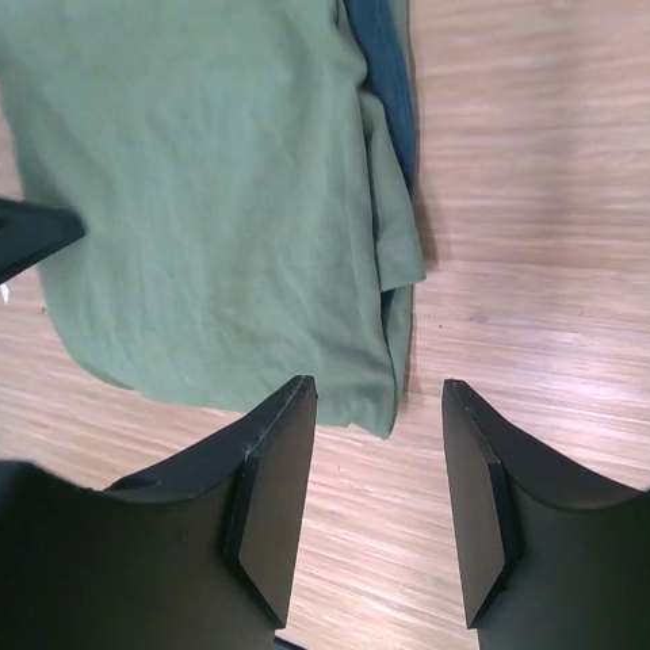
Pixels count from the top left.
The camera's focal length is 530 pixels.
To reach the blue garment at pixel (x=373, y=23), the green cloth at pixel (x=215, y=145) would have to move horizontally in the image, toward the right.
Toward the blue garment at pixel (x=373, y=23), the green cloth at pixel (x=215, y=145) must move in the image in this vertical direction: up.
